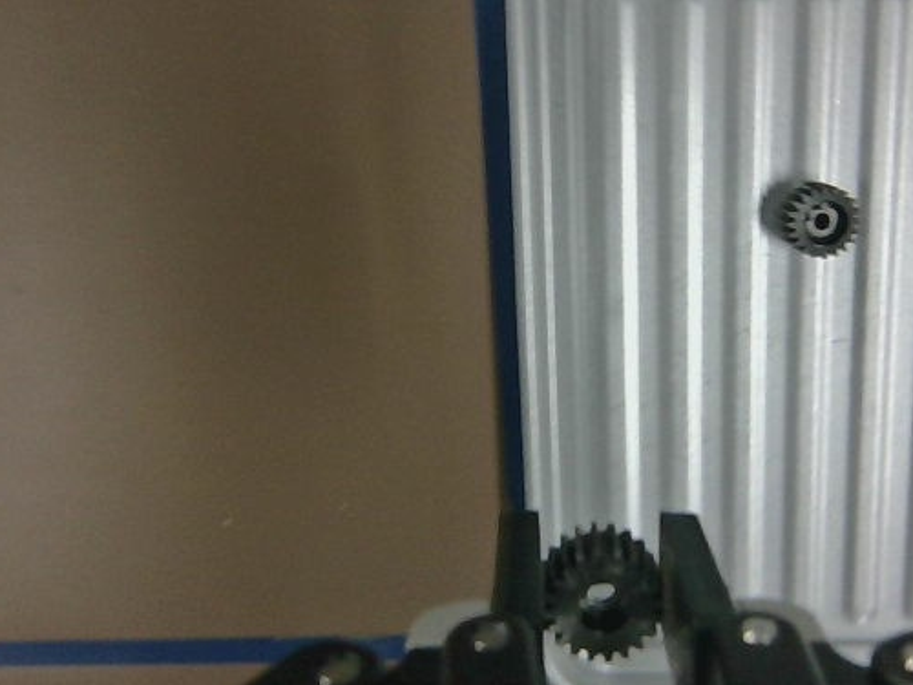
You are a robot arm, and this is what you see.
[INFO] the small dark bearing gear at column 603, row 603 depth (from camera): 5.4in.
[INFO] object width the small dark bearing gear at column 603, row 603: 0.7in.
